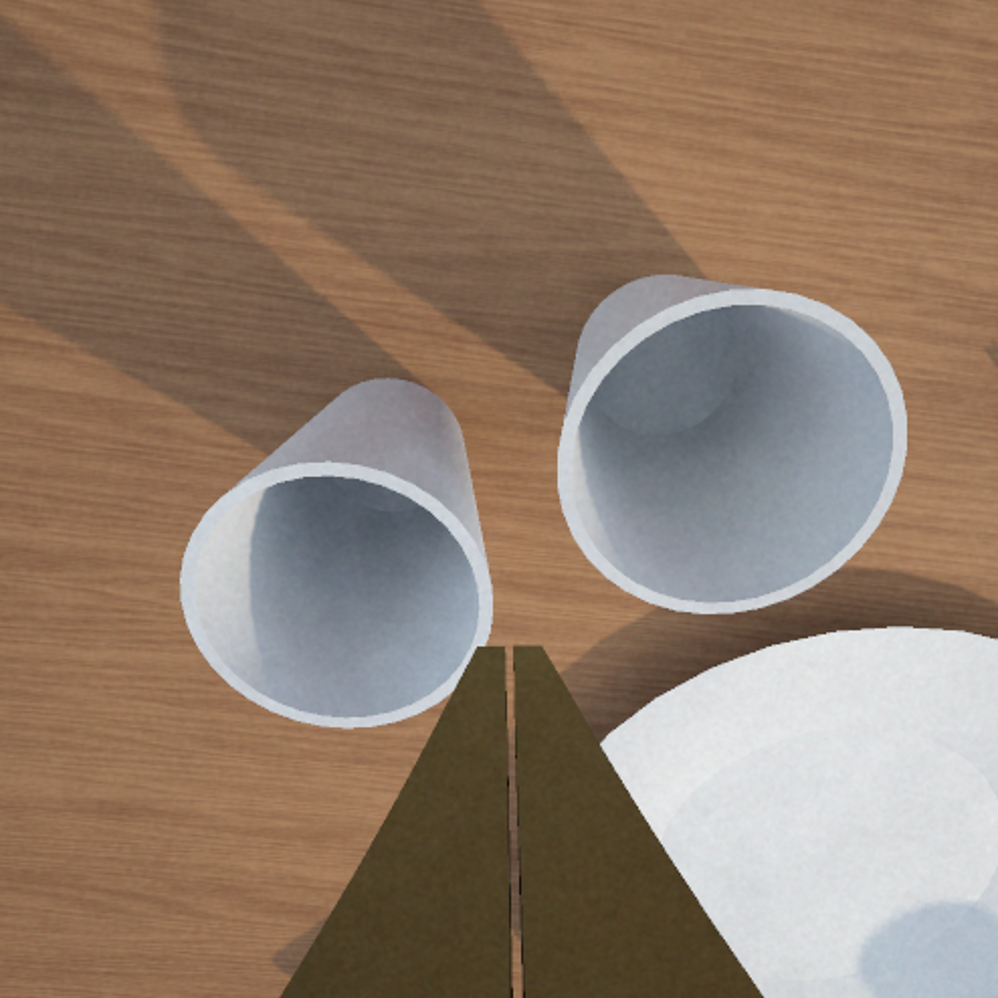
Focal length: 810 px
With respect to the fingers, the cup at (x=346, y=564) is located on the left.
The straight-line distance between the gripper tips and point (x=142, y=239) is 191 mm.
Relative to the gripper's fingertips, the plate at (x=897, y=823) is positioned 157 mm right, 189 mm down and 149 mm forward.
Depth-wise, along the approach, the cup at (x=726, y=443) lies in front of the fingers by 134 mm.
The left/right gap between the gripper fingers and the cup at (x=726, y=443) measures 65 mm right.
The horizontal and vertical correction to target point (x=265, y=277) is 69 mm left and 25 mm up.
The camera is separated from point (x=811, y=643) by 273 mm.
